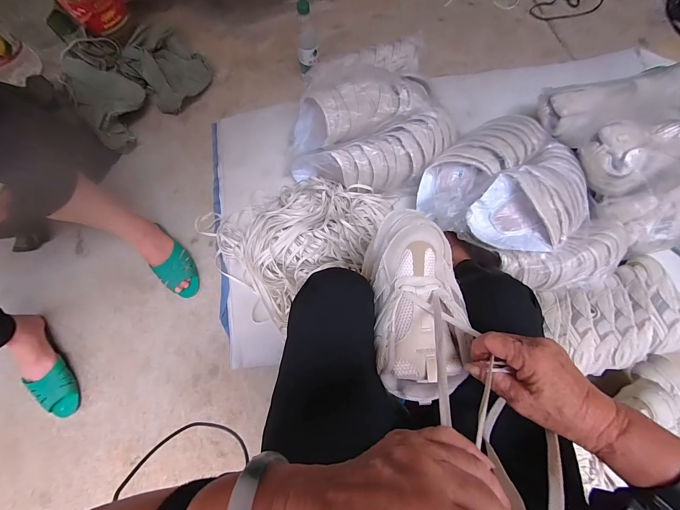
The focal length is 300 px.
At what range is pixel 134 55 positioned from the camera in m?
0.993

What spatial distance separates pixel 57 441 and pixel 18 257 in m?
0.511

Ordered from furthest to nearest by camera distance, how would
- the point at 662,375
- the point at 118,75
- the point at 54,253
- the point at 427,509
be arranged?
the point at 118,75 > the point at 54,253 > the point at 662,375 > the point at 427,509

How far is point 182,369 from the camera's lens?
2.532ft

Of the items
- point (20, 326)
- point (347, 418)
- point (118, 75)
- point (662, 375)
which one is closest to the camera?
point (347, 418)

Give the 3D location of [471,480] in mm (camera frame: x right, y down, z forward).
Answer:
(66, 113, 153)

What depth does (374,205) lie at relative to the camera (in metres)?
0.773

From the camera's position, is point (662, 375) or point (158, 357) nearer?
point (662, 375)

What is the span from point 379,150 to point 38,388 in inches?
39.49

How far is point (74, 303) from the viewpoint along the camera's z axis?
0.828m

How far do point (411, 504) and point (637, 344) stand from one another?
2.574 ft

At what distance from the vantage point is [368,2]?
109.7 cm

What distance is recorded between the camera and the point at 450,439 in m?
0.183

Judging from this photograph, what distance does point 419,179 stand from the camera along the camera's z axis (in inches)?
32.16

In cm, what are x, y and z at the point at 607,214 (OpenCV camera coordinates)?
(66.1, -10.1, 75.1)

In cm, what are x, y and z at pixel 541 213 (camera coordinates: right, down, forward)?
(41.6, -8.6, 62.9)

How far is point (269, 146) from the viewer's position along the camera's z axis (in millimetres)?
915

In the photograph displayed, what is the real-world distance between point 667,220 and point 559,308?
0.315 meters

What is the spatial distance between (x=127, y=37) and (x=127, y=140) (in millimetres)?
396

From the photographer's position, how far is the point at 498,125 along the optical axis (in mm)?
773

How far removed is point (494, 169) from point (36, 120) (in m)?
1.175

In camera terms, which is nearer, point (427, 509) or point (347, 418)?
point (427, 509)

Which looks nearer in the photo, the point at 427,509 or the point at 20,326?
the point at 427,509
